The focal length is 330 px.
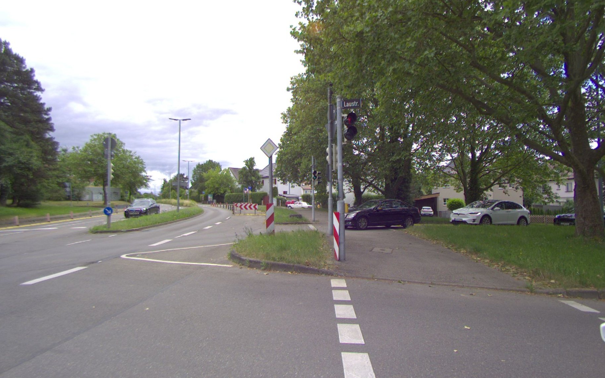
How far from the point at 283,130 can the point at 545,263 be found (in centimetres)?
3009

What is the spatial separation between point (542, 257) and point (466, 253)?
5.22 ft

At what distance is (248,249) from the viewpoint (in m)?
7.38

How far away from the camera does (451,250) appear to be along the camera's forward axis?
8.33 m

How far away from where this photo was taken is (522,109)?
32.9 ft

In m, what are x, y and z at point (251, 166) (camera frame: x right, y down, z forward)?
(-11.55, -4.79, 73.92)

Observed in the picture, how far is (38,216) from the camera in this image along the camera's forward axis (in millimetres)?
28706

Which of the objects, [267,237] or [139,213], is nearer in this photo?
[267,237]

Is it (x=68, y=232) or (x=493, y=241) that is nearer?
(x=493, y=241)

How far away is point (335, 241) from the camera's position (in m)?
7.01

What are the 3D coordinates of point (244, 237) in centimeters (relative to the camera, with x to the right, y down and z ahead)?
(-153, 122, 859)

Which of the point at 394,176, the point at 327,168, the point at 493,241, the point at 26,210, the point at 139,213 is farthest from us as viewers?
the point at 26,210

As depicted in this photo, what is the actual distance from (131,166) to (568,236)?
64.7 metres

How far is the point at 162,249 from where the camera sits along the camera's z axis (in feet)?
29.7

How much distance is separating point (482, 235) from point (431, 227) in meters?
1.78

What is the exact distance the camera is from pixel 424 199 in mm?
59197

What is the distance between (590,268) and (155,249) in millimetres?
9898

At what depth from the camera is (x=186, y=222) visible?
19.7 metres

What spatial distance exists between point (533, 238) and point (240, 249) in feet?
27.8

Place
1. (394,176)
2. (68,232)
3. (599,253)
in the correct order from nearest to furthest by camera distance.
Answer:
(599,253) < (68,232) < (394,176)

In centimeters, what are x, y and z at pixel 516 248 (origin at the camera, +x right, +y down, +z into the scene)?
(520, 140, 799)

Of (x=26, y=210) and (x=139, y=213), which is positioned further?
(x=26, y=210)

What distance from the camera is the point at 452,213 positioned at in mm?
18533
